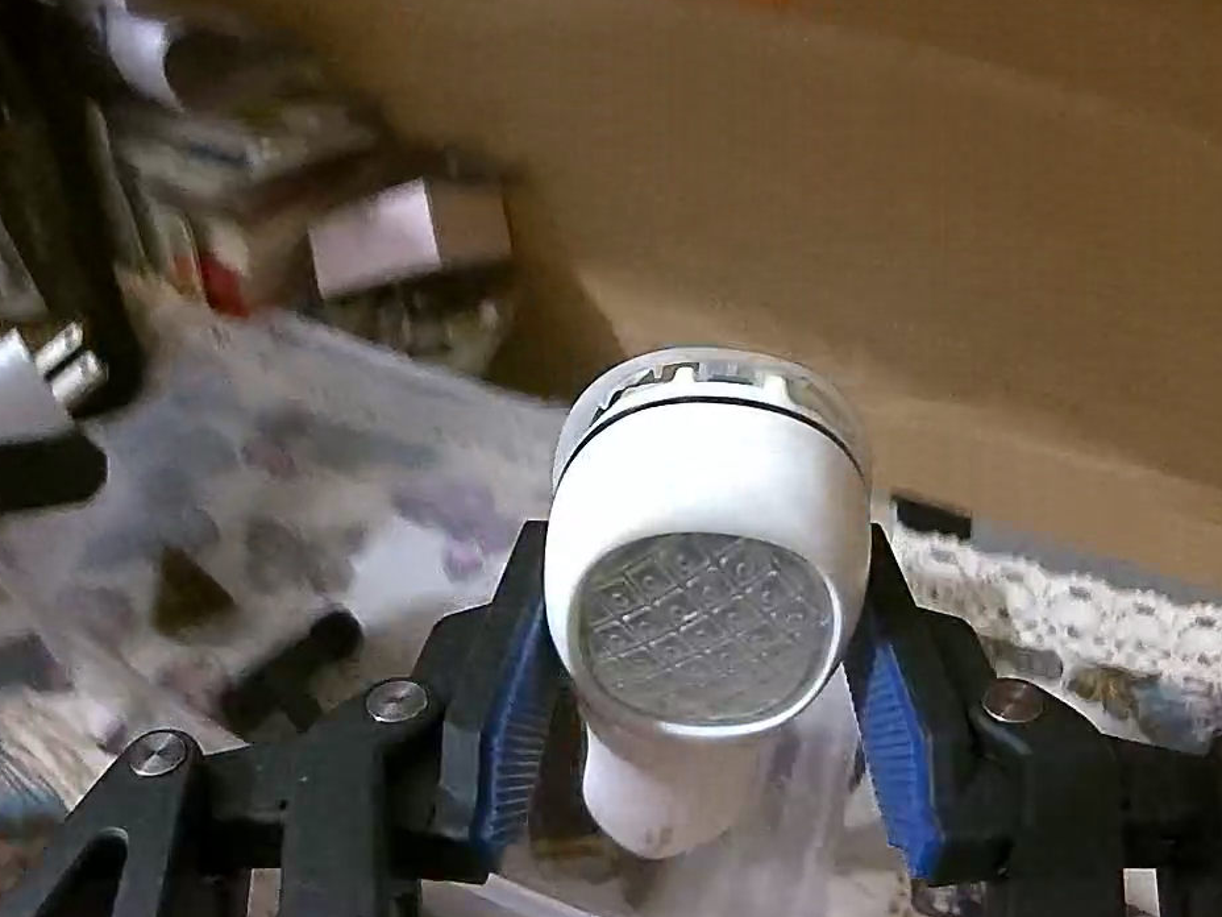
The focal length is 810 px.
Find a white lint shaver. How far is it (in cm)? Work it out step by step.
Location: (706, 584)
Opposite edges: (546, 589), (855, 619)
Apparent size = √((855 - 546)² + (619 - 589)²) = 310 px
True size ≈ 3.7 cm
Distance = focal length × true size / apparent size = 810 × 3.7 / 310 = 9.7 cm
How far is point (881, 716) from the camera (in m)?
0.087
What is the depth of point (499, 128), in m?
0.378
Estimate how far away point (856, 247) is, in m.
0.352
